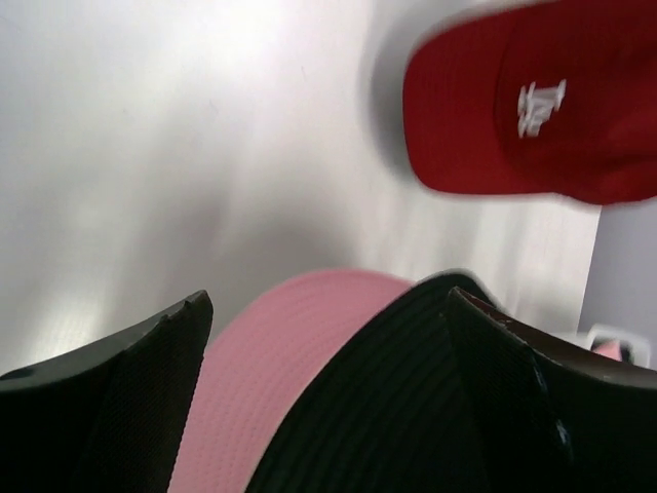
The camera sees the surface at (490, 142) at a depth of 329 millimetres.
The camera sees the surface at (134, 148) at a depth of 250 millimetres.
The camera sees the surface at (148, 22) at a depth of 249 millimetres.
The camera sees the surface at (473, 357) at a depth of 119 millimetres.
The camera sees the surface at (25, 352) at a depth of 223 millimetres.
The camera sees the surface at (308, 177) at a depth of 333 millimetres.
